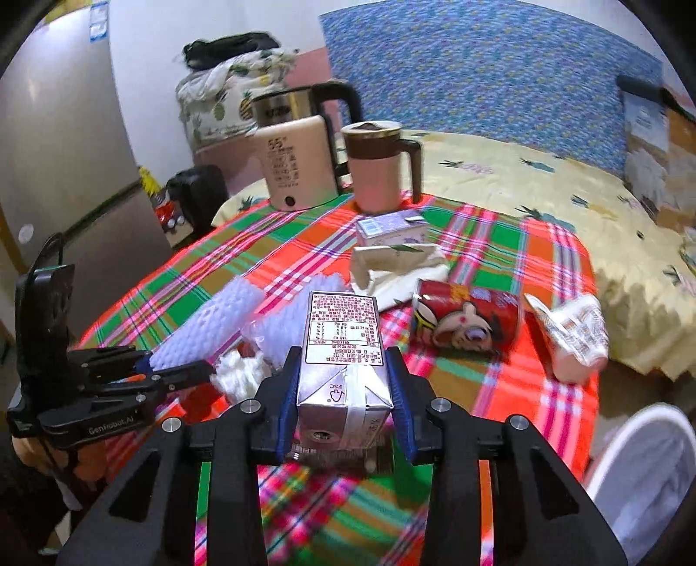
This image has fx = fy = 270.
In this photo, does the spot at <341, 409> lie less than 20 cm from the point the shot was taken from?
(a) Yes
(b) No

a

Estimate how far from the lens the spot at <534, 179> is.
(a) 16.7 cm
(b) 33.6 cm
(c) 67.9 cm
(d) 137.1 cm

c

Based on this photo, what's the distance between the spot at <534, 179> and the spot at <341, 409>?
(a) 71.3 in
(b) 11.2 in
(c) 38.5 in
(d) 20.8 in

c

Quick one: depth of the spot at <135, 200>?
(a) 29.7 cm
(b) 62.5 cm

b

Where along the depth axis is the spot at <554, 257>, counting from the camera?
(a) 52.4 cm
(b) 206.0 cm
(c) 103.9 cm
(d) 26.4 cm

d

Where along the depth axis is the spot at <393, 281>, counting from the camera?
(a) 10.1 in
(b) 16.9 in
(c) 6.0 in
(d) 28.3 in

a

